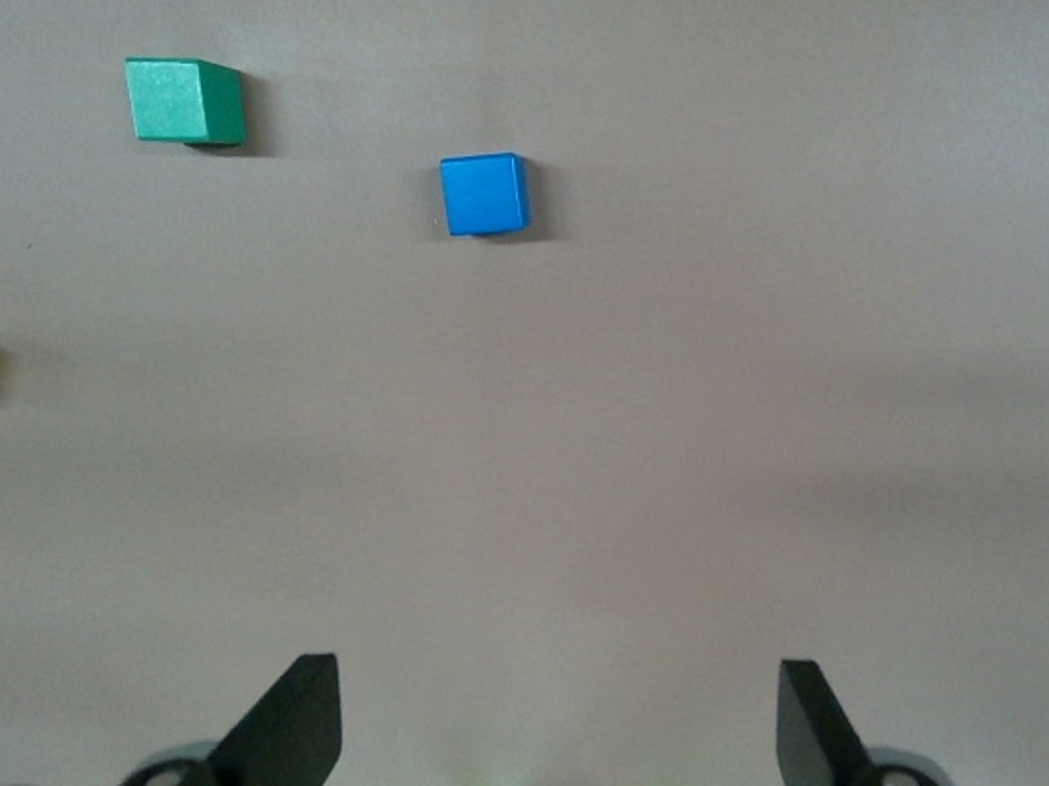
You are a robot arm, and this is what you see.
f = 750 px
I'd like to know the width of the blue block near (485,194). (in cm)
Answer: About 5.5 cm
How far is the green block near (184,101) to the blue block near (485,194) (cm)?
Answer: About 20.0 cm
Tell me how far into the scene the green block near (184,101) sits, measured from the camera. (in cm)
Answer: About 47.3 cm
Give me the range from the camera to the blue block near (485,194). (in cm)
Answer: About 48.5 cm
